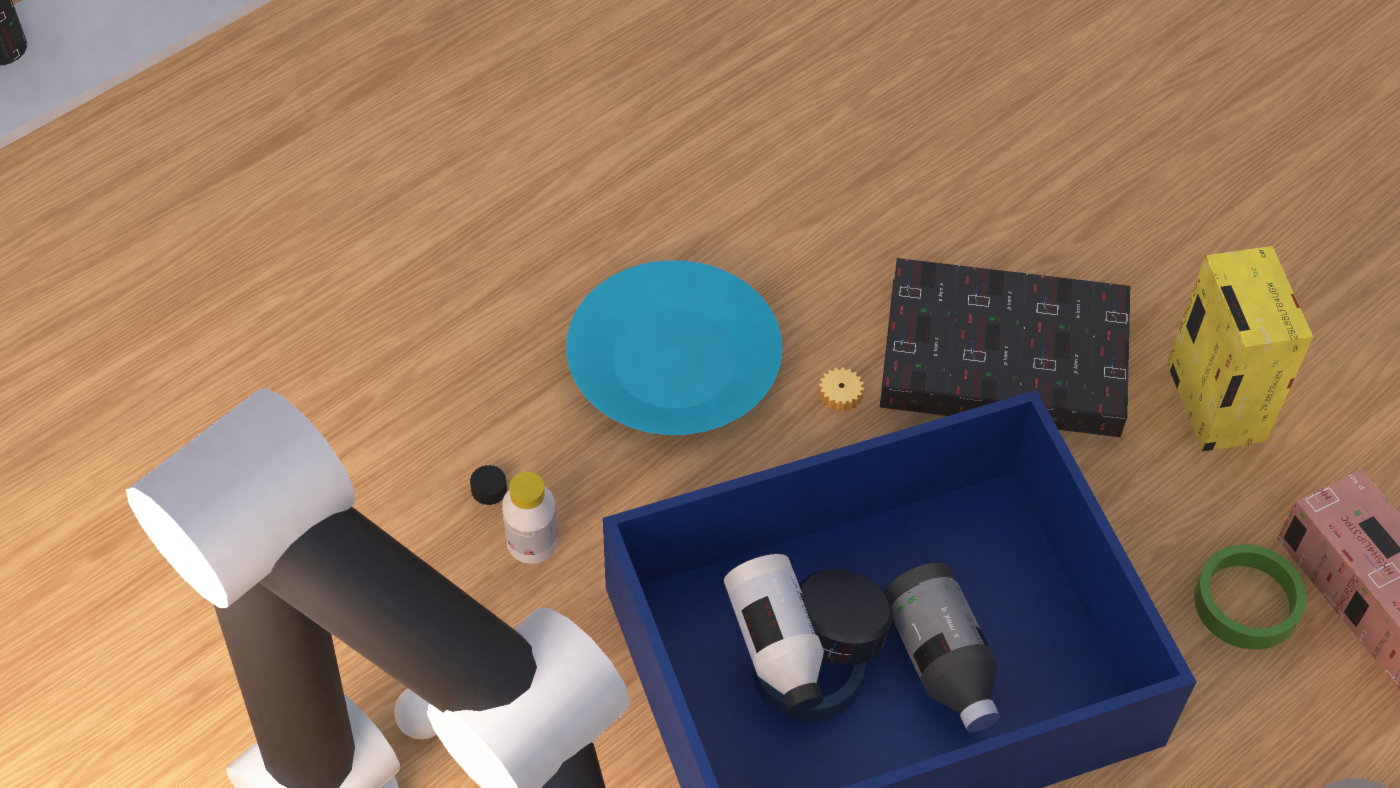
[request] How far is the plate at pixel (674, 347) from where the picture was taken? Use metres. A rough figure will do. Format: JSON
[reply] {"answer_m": 1.9}
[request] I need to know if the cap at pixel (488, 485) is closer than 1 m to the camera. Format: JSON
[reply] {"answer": false}
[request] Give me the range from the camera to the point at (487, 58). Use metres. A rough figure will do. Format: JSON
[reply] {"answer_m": 2.1}
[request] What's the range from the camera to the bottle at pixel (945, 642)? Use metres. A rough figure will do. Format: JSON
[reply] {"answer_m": 1.7}
